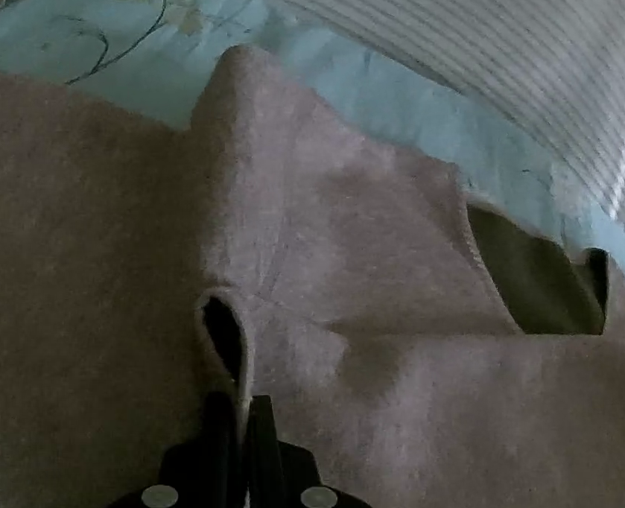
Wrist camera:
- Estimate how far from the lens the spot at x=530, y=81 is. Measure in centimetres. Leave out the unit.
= 32.4
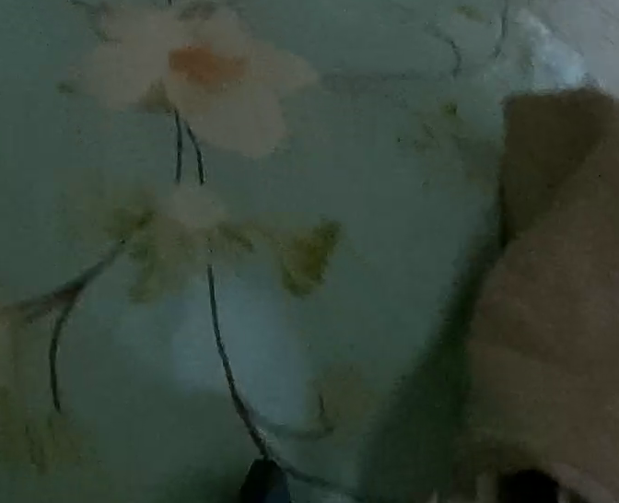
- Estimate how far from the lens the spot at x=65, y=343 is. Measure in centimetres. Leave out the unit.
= 11.7
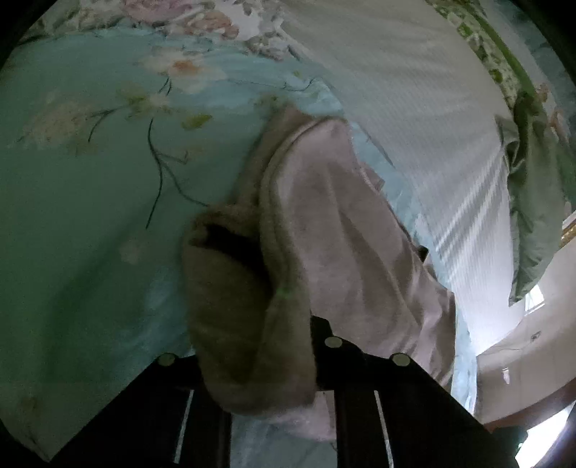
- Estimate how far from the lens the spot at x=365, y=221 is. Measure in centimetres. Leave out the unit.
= 21.6
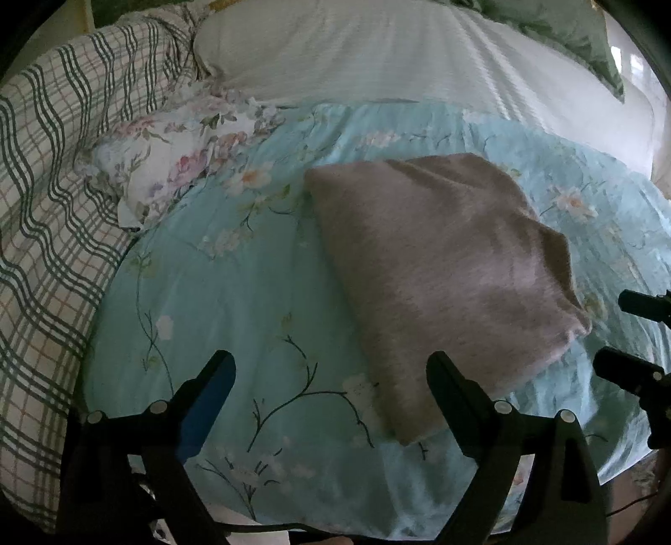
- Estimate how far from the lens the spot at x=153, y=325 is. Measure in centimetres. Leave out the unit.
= 23.9
